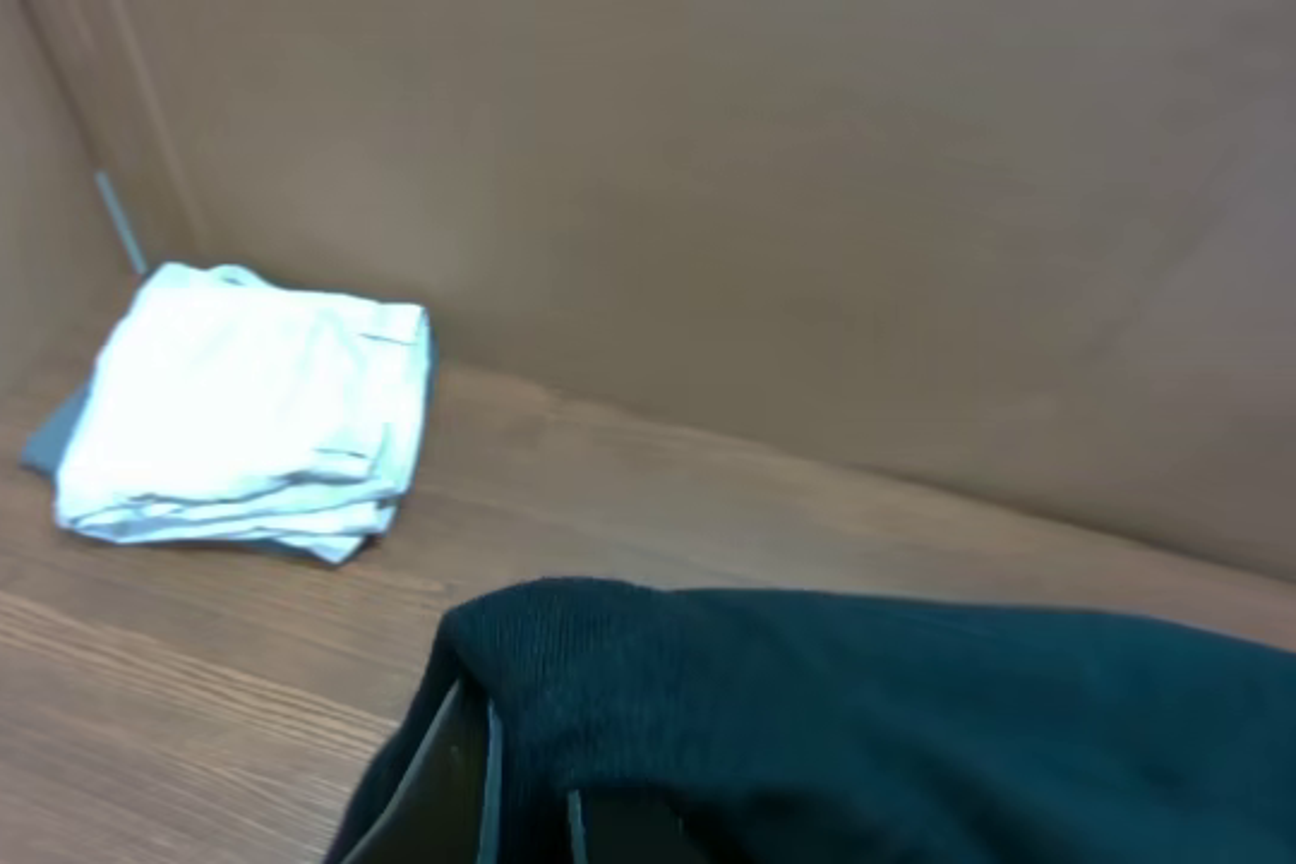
the cloth at pixel (250, 428) physical width (centimeters)	27.8
